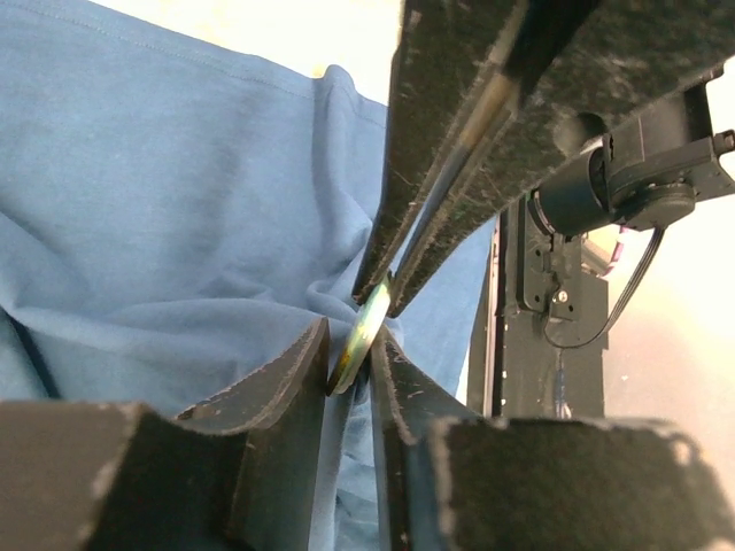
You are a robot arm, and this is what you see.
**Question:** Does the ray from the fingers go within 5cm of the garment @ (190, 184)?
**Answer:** Nope

